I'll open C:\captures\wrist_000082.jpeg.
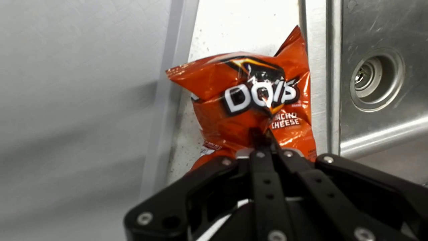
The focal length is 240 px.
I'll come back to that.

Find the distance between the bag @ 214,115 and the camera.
0.149 m
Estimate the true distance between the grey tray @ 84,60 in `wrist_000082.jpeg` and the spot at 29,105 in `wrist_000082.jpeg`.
0.058 m
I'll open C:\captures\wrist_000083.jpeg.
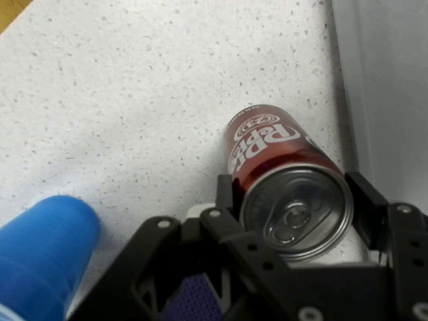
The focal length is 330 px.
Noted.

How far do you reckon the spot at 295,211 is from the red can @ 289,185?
0.014 m
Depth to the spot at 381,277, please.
0.088 m
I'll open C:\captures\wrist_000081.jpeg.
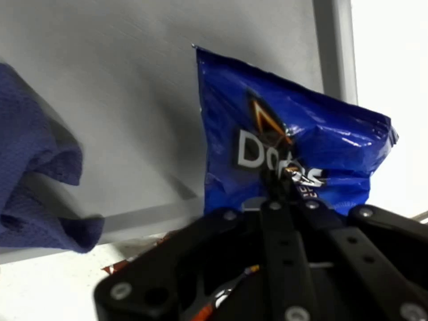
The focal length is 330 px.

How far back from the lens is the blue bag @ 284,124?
0.152 m
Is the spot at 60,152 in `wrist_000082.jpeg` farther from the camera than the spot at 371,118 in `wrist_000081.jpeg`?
yes
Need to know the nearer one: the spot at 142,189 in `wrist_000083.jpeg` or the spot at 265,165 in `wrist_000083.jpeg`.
the spot at 265,165 in `wrist_000083.jpeg`
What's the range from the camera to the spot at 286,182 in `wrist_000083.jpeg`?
0.145 m
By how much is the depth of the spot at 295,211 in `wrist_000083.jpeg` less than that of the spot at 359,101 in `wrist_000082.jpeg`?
0.313 m
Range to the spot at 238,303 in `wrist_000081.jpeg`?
0.083 m
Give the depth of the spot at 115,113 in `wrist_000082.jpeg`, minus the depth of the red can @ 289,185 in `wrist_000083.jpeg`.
0.071 m
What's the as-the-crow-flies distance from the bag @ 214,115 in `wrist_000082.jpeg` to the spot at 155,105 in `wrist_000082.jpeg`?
0.092 m
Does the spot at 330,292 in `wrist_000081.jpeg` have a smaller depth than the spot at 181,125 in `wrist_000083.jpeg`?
yes
